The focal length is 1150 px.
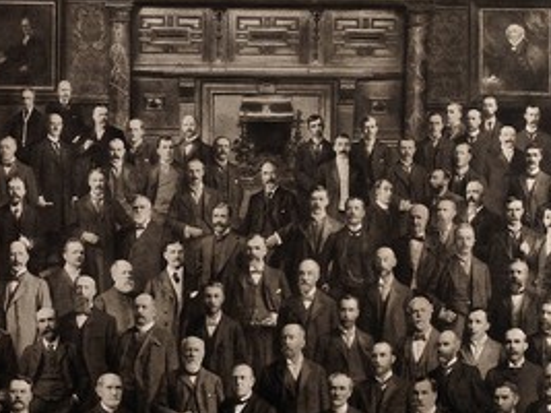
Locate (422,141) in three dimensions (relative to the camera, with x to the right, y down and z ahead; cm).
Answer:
(131, -59, 1042)

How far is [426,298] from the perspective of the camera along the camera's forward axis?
8.61 meters

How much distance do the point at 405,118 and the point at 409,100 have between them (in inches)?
6.9

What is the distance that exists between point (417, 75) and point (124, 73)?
2.71 metres

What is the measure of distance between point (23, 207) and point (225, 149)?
6.00 ft

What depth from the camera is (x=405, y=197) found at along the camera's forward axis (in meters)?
10.2

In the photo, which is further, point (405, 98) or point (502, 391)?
point (405, 98)

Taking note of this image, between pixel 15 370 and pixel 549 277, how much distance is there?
13.8 feet

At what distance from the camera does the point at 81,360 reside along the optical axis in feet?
26.6

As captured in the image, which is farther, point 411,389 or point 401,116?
point 401,116

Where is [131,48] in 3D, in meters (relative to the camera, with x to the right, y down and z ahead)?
(-1.38, -1.51, 10.84)

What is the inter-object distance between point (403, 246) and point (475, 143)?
133 cm

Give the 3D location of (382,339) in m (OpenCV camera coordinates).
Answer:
(0.78, 0.97, 8.56)

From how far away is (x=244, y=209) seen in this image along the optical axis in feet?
33.3

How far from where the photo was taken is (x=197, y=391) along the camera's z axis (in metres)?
7.83

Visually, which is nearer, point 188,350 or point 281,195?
point 188,350

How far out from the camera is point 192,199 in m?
9.71

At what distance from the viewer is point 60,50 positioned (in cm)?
1049

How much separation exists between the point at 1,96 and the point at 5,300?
2.65 m

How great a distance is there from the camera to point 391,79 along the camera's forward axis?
10639 millimetres

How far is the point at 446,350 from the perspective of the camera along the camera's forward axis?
26.6ft
